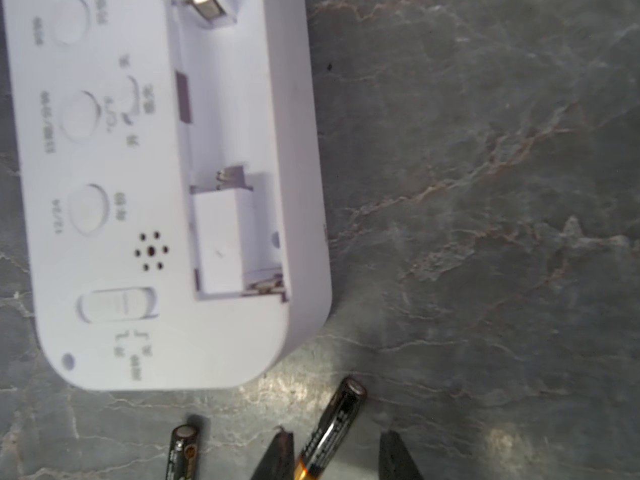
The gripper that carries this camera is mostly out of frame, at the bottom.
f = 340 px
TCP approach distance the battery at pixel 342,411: 2.1 centimetres
